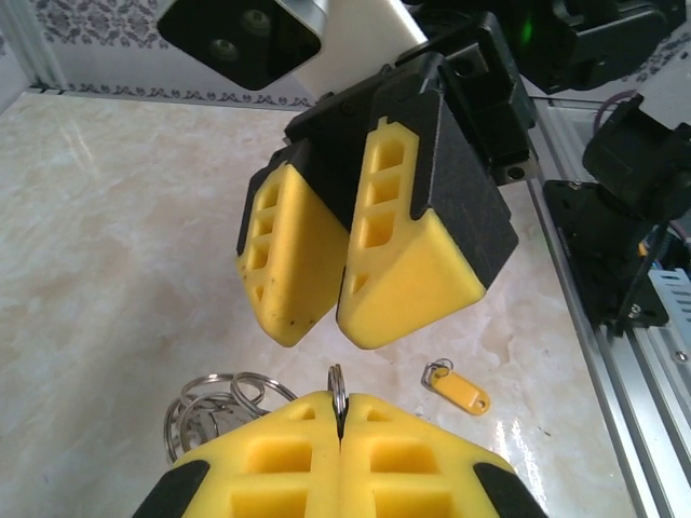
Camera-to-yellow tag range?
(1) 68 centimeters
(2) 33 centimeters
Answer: (2) 33 centimeters
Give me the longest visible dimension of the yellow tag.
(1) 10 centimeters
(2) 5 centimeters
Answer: (2) 5 centimeters
